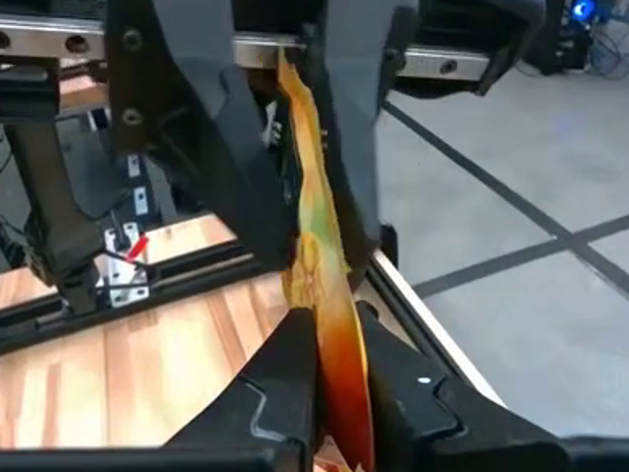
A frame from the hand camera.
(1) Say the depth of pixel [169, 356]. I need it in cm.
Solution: 62.9 centimeters
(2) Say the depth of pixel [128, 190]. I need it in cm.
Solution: 212.7 centimeters
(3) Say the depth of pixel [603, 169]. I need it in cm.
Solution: 239.0 centimeters
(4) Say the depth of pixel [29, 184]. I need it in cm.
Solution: 53.5 centimeters
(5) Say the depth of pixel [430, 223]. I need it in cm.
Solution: 220.6 centimeters
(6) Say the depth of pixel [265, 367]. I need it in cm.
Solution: 7.7 centimeters
